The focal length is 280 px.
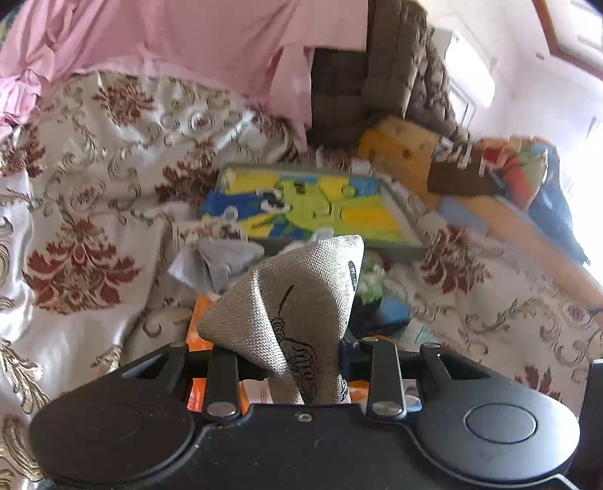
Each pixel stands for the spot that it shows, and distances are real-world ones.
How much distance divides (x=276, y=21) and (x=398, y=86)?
51.9 cm

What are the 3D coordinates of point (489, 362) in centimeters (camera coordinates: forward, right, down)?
(33.8, 27.8, 15.5)

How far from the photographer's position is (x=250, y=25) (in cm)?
72.0

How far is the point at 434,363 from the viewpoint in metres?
0.08

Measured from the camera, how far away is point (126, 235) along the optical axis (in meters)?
0.34

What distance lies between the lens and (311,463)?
44mm

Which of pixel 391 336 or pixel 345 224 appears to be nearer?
pixel 391 336

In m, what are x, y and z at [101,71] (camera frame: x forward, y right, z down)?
(0.428, -0.493, -0.459)

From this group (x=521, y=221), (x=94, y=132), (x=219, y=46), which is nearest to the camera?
(x=94, y=132)

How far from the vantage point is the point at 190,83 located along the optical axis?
0.56 meters

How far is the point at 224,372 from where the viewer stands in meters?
0.08

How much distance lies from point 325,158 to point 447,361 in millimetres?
727

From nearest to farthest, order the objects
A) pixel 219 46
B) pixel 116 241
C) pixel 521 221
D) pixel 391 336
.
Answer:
pixel 391 336 < pixel 116 241 < pixel 521 221 < pixel 219 46

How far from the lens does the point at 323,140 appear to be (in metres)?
0.79

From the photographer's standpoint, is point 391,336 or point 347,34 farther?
point 347,34

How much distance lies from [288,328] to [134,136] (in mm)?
526

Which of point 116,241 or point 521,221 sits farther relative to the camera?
point 521,221

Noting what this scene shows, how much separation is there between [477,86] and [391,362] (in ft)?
7.22

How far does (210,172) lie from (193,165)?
0.04 m

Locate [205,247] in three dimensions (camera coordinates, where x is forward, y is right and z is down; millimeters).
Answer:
(305, -112, -15)

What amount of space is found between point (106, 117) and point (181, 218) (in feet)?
1.00

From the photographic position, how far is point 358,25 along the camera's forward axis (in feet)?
1.99

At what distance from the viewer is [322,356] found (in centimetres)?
11.4
